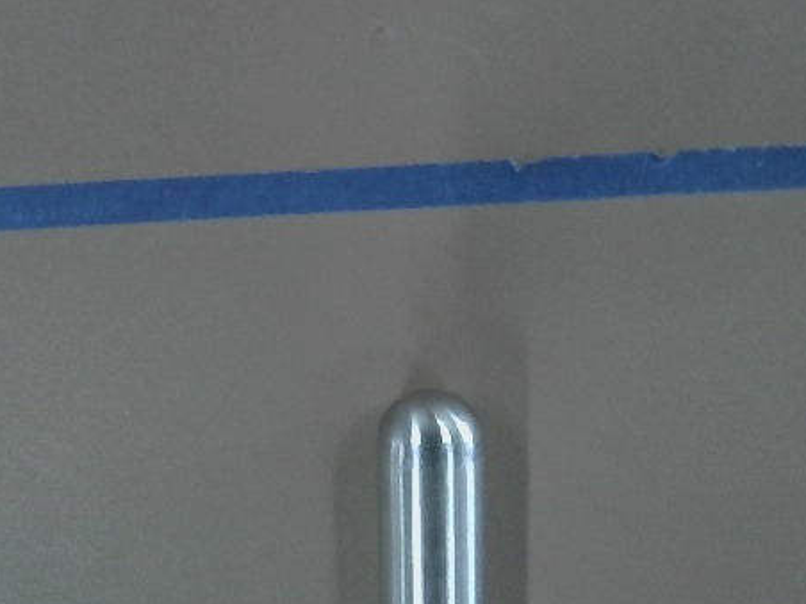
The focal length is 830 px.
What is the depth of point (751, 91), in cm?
18.0
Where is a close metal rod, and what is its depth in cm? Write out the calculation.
Position in the image: (430, 433)
Edge pixels: (386, 571), (480, 571)
Size in pixels = 480 - 386 = 94 px
Actual size ≈ 2.2 cm
Depth = focal length · actual size / size in pixels = 830 · 2.2 / 94 = 19.4 cm
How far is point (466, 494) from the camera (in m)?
0.189
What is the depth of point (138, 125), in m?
0.184
